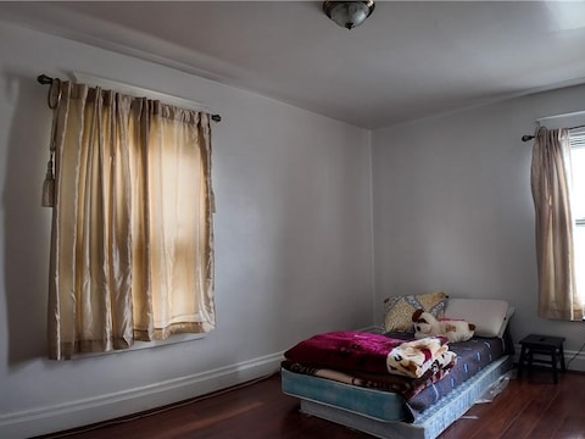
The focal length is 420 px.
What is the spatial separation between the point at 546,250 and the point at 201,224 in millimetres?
3134

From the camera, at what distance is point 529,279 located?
3.99 metres

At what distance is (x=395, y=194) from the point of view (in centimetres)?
508

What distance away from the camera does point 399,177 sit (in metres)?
5.05

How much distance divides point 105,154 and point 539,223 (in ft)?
12.4

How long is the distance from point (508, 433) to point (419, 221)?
2643 millimetres

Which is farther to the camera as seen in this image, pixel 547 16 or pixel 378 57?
pixel 378 57

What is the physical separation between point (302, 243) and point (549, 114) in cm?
278

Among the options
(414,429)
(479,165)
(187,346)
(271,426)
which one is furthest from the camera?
(479,165)

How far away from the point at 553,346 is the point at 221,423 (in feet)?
9.19

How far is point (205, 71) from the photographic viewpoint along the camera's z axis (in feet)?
11.8

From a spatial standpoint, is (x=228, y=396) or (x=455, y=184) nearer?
(x=228, y=396)

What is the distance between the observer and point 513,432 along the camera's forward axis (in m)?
2.58

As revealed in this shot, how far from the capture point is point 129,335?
303 cm

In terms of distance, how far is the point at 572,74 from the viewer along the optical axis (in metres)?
3.55

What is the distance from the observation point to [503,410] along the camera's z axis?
2.92 meters

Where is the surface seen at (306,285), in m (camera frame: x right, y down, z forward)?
(0.16, 0.71, 4.51)

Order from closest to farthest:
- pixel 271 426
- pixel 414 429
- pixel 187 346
pixel 414 429, pixel 271 426, pixel 187 346

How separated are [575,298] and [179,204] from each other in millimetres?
3555

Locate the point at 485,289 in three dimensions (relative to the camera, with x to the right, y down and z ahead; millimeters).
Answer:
(2037, 738, 4276)

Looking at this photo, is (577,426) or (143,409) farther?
(143,409)

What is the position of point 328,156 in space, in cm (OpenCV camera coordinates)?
(42, -73, 485)

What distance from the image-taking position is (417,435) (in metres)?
2.44
